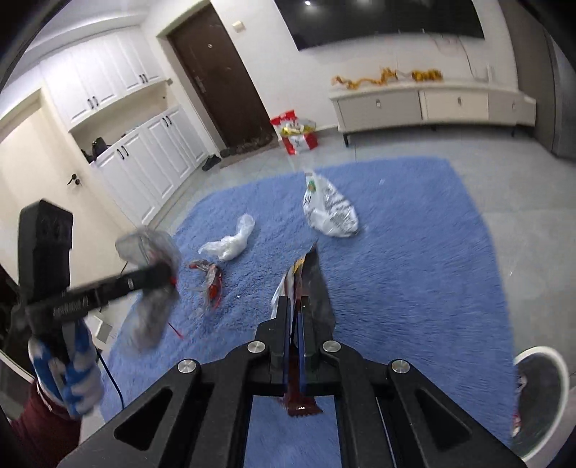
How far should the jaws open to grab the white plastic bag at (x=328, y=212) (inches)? Close to 2.5 inches.
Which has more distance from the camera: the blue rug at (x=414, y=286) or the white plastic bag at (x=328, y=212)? That would be the white plastic bag.
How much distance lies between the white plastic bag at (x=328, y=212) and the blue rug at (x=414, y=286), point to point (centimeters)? My estimate is 14.6 centimeters.
